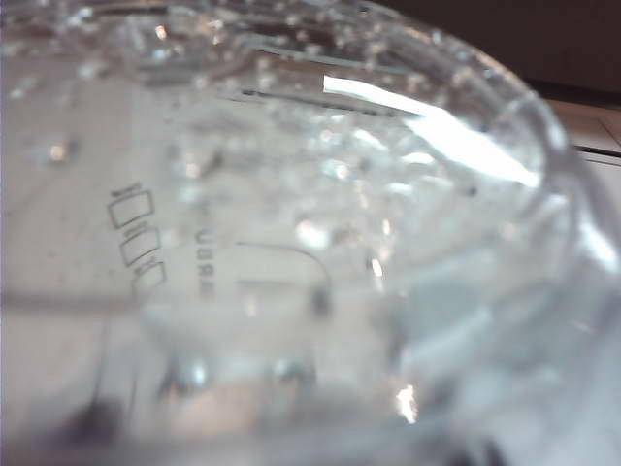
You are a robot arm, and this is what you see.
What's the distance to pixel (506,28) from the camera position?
approx. 18.7 in
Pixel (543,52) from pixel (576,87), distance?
approx. 2.5 in
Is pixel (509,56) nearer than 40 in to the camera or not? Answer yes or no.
yes
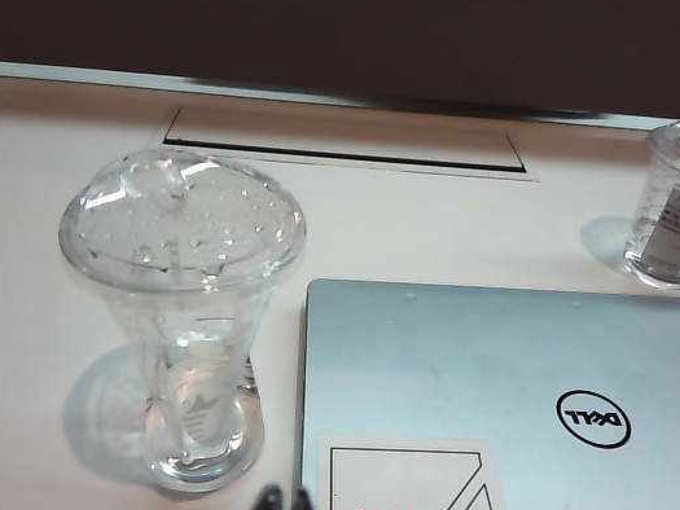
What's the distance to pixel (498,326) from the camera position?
approx. 15.1 in
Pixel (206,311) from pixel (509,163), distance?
approx. 19.6 in
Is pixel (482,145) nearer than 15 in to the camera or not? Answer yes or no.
no
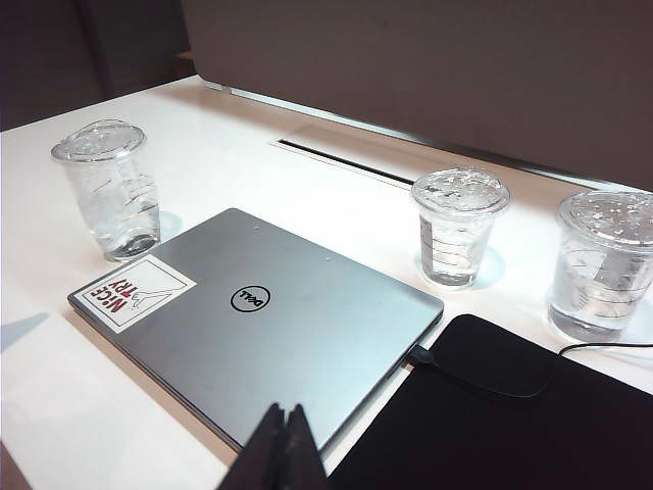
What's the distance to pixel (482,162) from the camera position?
approx. 30.0 in
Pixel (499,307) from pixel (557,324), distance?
approx. 2.2 in
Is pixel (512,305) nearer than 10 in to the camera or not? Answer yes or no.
no
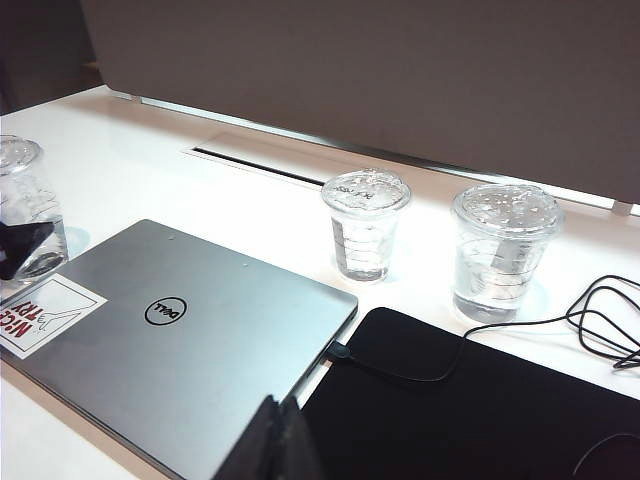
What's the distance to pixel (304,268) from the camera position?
approx. 21.5 in
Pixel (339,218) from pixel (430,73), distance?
approx. 13.0 in
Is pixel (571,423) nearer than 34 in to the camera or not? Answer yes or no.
yes
